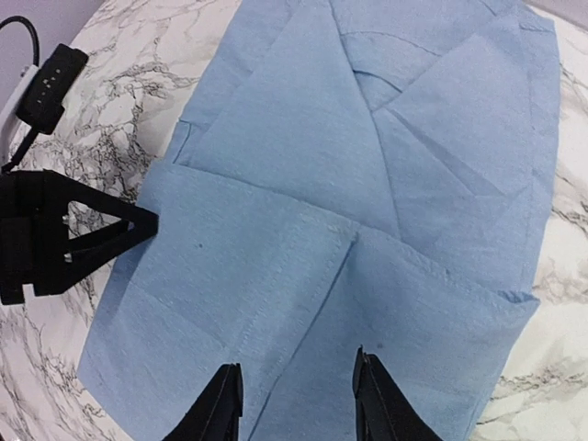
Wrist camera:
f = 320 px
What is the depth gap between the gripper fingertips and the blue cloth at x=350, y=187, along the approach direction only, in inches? 4
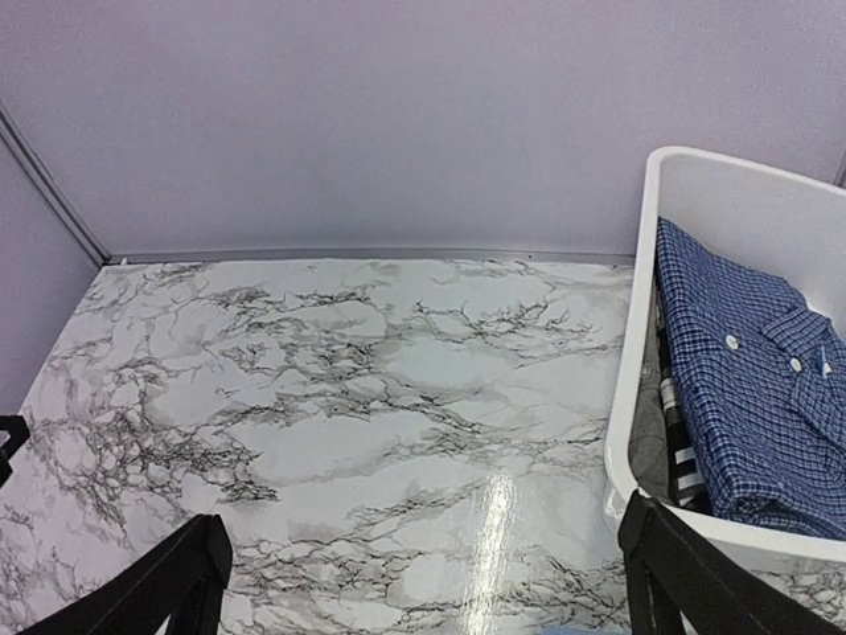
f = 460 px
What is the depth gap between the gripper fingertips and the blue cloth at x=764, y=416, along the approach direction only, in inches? 5
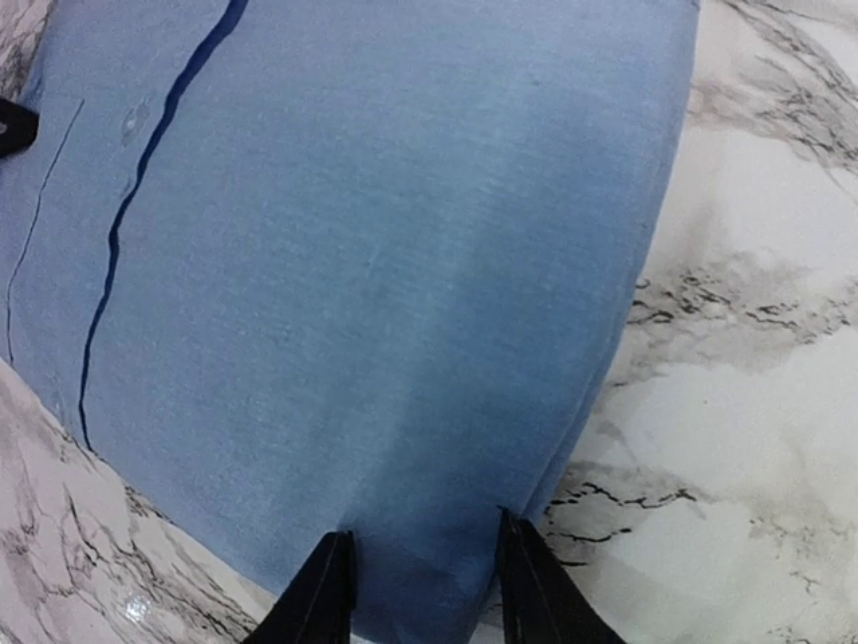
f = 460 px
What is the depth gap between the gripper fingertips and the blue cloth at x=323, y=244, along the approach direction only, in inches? 2
